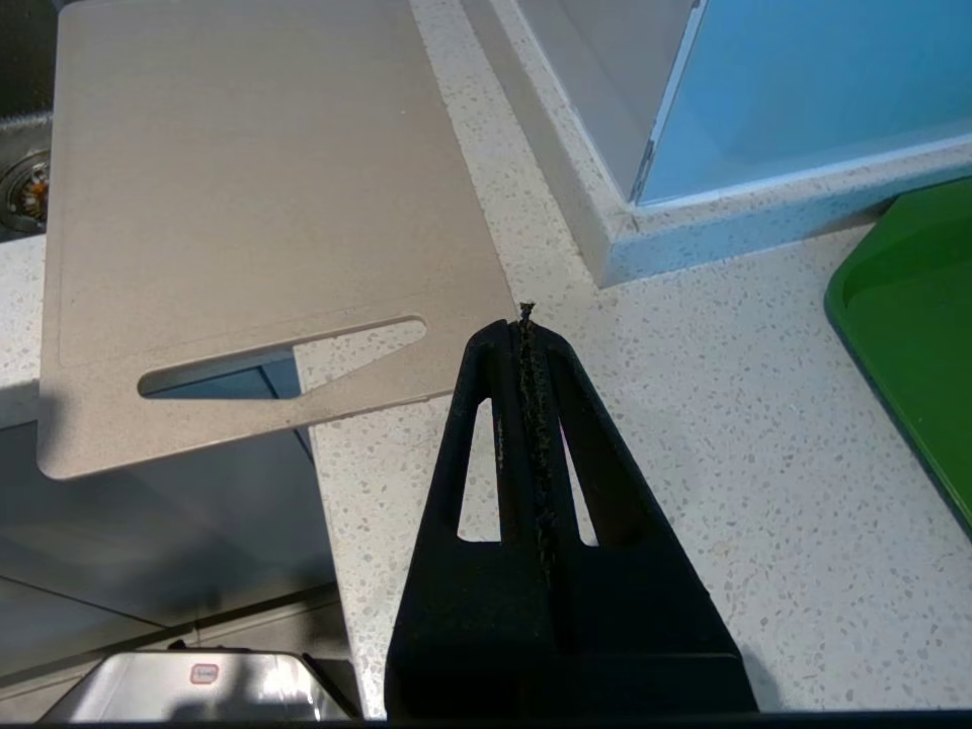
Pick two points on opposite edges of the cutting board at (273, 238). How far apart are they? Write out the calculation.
True span ≈ 26.4 cm
Endpoints: (48, 238), (490, 238)
Span in the image = 490 - 48 = 442 px
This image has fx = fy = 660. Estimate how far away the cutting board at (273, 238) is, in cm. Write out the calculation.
Distance = focal length × true span / span in the image = 660 × 26.4 / 442 = 39.4 cm
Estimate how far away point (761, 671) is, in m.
0.273
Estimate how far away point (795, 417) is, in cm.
33.2
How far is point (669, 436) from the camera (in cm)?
32.7
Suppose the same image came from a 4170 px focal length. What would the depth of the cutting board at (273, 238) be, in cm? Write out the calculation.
Distance = focal length × true span / span in the image = 4170 × 26.4 / 442 = 249.1 cm
